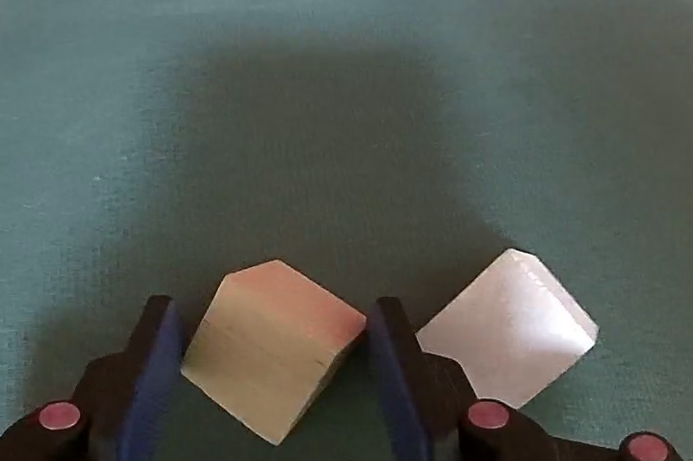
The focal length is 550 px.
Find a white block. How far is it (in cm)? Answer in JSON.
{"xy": [509, 325], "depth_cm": 10.8}
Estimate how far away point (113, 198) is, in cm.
15.1
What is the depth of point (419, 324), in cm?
13.3
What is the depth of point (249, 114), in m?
0.177
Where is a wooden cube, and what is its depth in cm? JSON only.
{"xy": [270, 347], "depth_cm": 11.2}
